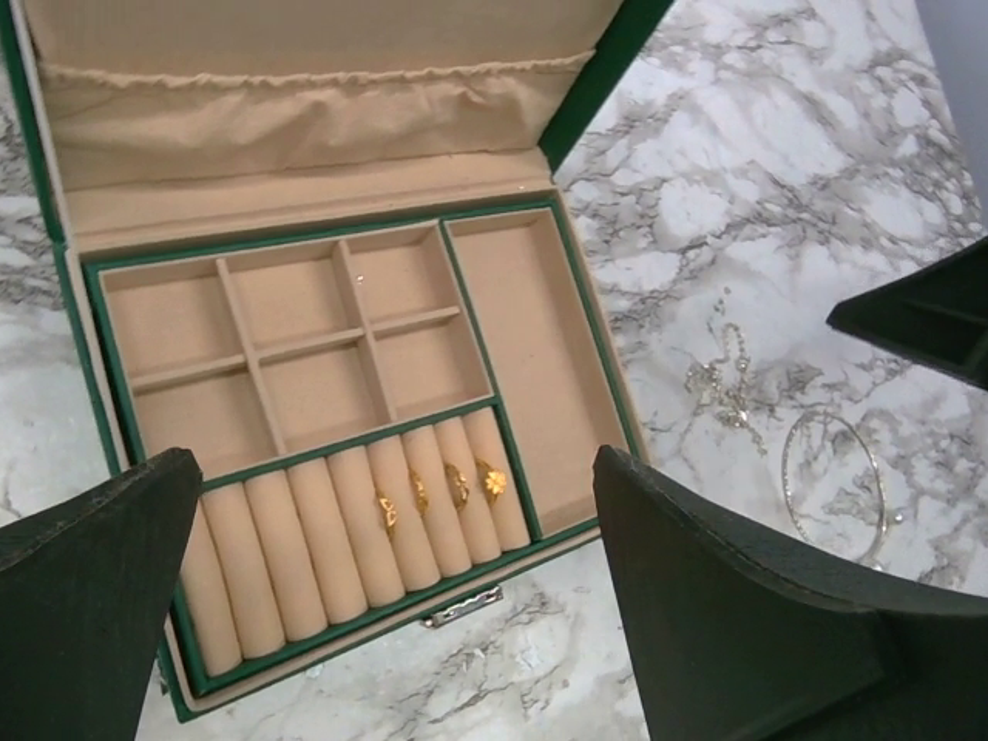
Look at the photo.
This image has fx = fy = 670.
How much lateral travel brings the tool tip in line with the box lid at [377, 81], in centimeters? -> Approximately 1.0 cm left.
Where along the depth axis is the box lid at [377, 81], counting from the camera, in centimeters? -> Depth: 24.8 cm.
